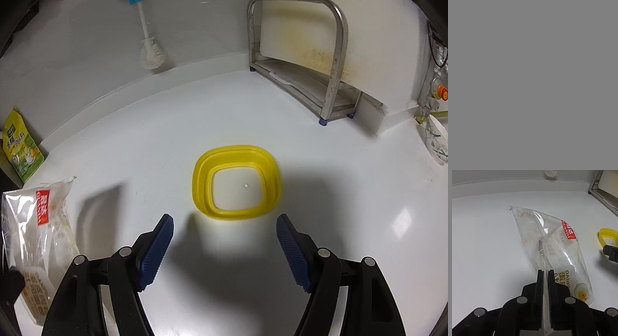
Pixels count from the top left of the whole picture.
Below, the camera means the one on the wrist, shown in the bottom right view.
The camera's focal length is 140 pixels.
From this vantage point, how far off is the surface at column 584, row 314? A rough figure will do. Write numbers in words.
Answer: Sixty-six millimetres.
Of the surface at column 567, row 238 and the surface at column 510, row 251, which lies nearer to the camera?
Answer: The surface at column 567, row 238.
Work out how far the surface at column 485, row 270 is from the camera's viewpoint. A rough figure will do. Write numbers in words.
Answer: One hundred ninety-nine millimetres.
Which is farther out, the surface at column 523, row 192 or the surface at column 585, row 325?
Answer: The surface at column 523, row 192.
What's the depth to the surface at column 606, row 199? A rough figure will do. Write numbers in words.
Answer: Four hundred thirteen millimetres.
